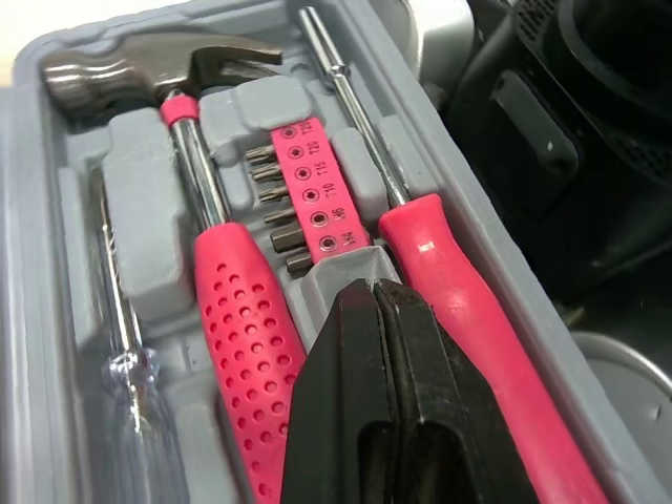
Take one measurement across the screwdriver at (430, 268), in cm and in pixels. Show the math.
Real span ≈ 1.5 cm
Edges: (409, 280), (461, 251)
Span in the image = sqrt((461 - 409)^2 + (280 - 251)^2) = 60 px
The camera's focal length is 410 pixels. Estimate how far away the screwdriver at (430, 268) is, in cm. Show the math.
Depth = focal length * real span / span in the image = 410 * 1.5 / 60 = 10.2 cm
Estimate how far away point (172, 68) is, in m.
0.127
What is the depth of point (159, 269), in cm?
10.2
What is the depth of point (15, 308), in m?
0.088
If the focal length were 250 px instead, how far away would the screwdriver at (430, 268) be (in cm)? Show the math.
Depth = focal length * real span / span in the image = 250 * 1.5 / 60 = 6.2 cm
